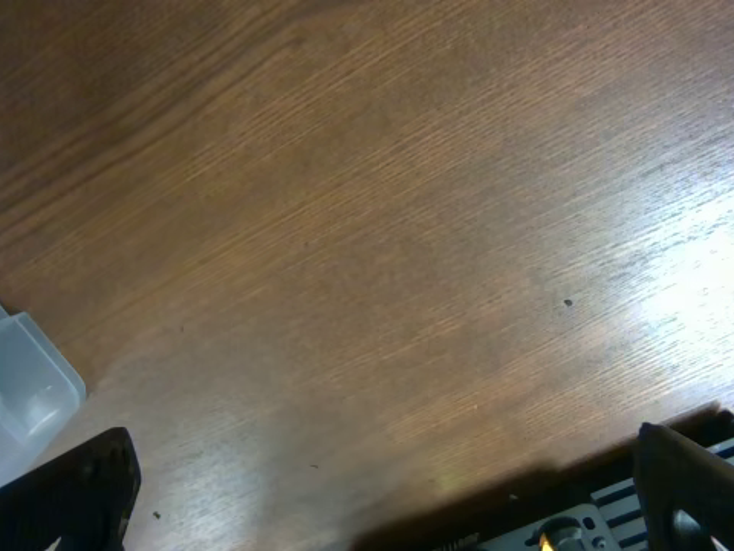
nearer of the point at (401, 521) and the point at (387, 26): The point at (387, 26)
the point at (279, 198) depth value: 287 millimetres
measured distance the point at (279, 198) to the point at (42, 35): 153 millimetres
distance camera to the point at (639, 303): 291 millimetres
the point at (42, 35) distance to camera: 269 millimetres
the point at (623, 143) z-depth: 262 millimetres
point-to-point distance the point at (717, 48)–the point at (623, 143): 61 millimetres
